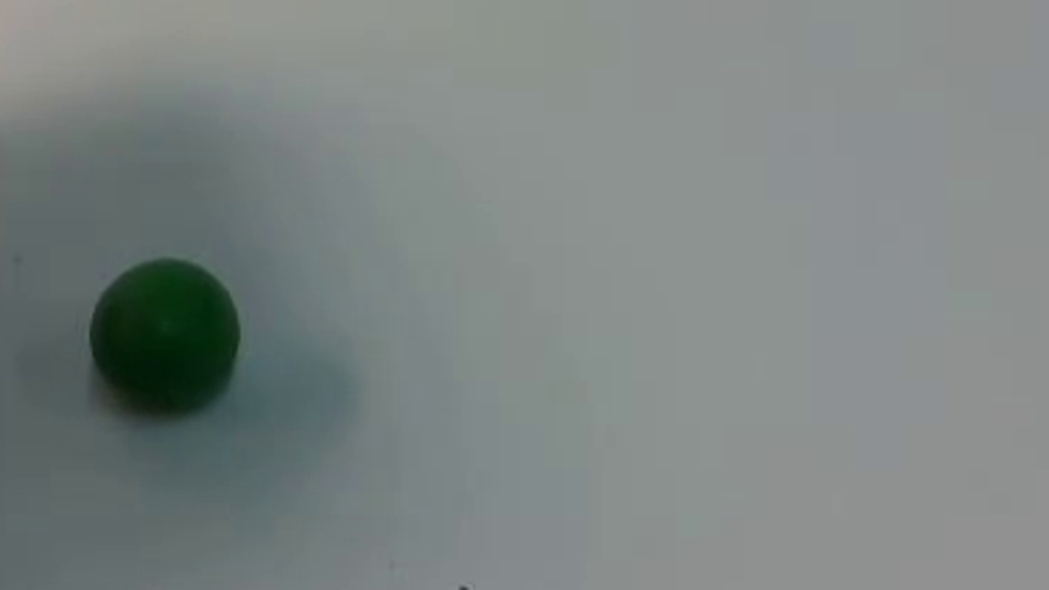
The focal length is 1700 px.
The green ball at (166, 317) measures 1.7 in across.
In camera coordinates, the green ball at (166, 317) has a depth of 19.2 in.
